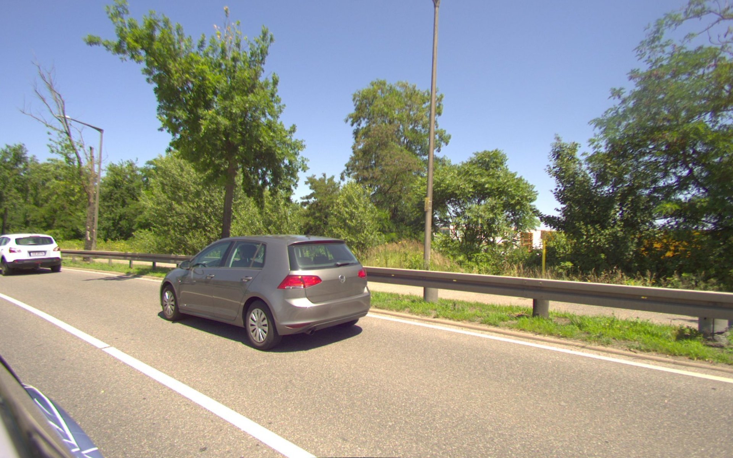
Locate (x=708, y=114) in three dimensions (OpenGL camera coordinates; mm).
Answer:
(8100, 2568, -8874)

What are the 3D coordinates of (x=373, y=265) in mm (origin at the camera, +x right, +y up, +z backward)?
(155, -446, -4592)

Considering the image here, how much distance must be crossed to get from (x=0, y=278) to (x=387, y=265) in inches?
666

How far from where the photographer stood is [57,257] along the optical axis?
14822mm

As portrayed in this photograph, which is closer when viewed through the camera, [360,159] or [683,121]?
[683,121]

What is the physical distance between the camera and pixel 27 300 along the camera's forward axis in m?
9.03

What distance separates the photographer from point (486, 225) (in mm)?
14996

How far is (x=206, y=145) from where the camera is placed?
12719 millimetres

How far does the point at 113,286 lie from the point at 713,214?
15018 mm

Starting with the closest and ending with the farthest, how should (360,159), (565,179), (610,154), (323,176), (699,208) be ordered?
(699,208) < (610,154) < (565,179) < (360,159) < (323,176)

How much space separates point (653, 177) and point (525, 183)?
766 centimetres

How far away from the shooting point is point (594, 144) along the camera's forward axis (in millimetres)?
10715

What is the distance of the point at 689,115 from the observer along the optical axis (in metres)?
8.91

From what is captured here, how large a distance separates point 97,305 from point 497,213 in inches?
526

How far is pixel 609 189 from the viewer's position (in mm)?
9246

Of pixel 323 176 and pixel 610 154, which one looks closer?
pixel 610 154

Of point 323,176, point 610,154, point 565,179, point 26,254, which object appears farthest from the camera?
point 323,176

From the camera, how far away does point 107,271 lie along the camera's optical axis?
15412 millimetres

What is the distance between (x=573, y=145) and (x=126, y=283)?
44.7ft

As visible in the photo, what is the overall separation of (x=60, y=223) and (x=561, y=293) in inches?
2276

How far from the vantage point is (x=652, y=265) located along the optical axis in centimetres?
846

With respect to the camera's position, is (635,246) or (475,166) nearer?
(635,246)

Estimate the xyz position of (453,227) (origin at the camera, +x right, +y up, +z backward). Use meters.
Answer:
(4.44, 0.01, -18.20)
